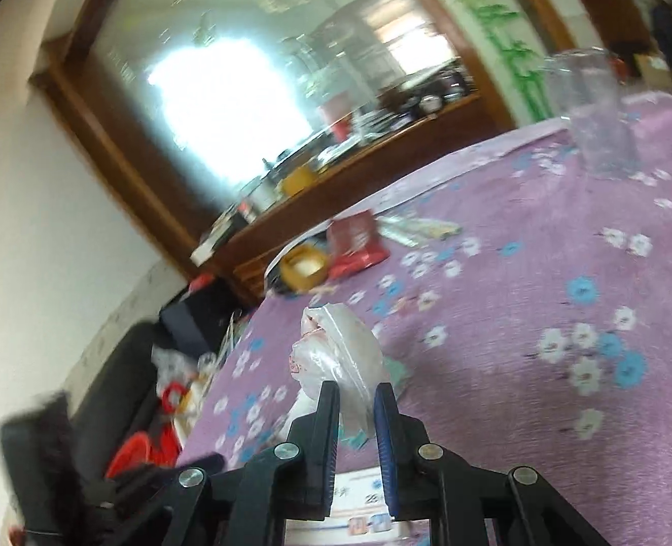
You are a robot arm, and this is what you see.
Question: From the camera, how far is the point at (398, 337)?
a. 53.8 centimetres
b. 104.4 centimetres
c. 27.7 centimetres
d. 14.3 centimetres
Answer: c

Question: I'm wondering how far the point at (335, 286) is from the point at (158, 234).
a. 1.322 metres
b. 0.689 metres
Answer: a

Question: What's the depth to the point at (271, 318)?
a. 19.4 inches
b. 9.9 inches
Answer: a

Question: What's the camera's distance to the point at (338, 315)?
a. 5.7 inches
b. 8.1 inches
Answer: a

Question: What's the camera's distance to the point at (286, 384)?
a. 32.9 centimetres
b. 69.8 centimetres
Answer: a

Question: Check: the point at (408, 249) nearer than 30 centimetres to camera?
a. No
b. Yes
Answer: a

